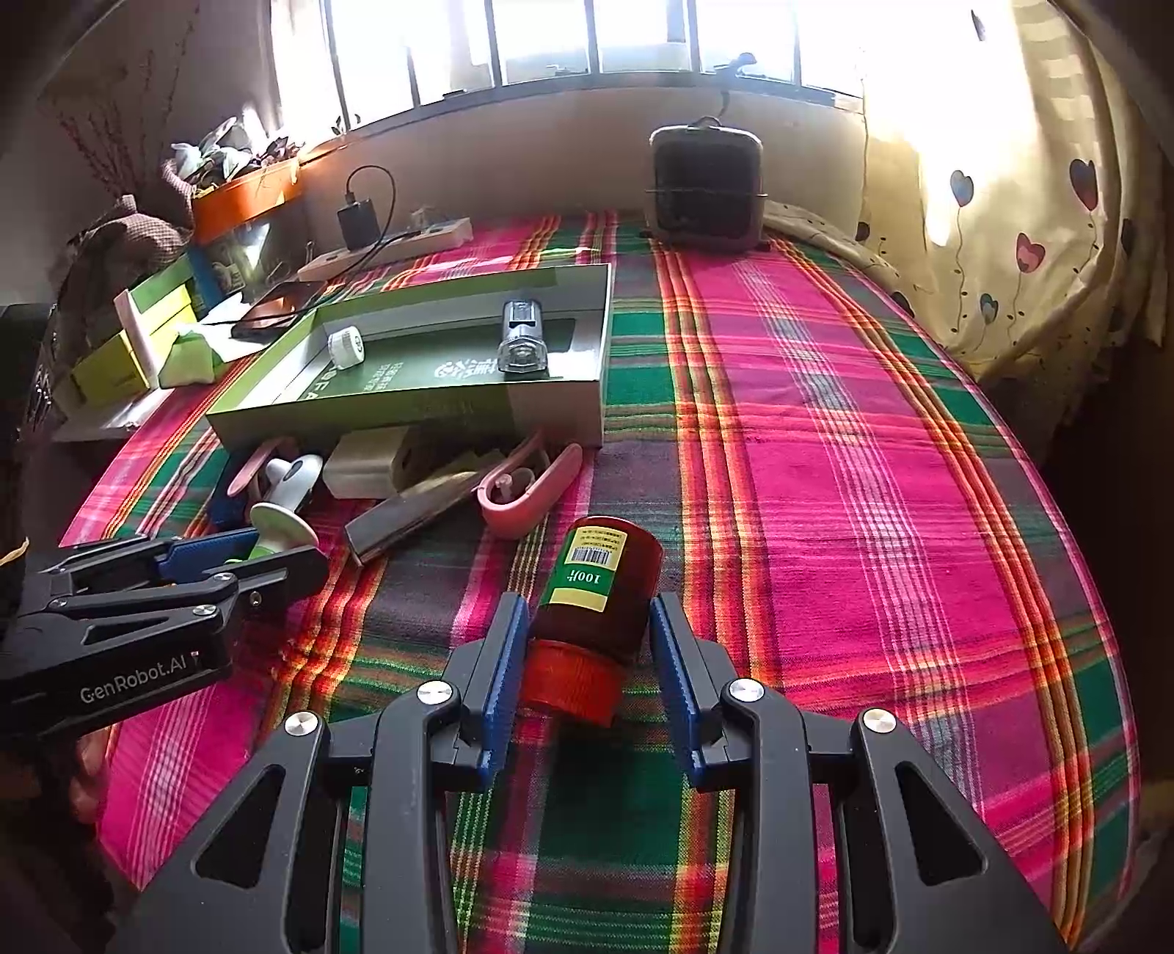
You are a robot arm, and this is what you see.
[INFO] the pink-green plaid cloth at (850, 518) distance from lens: 15.7 cm
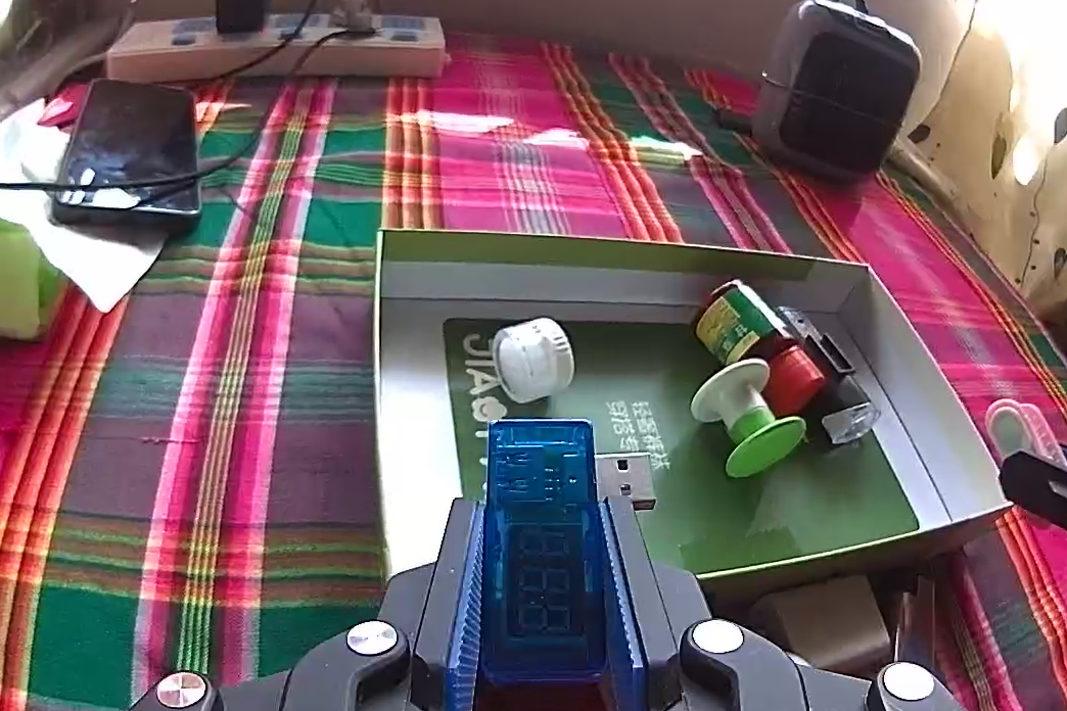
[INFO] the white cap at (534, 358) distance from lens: 21.1 cm
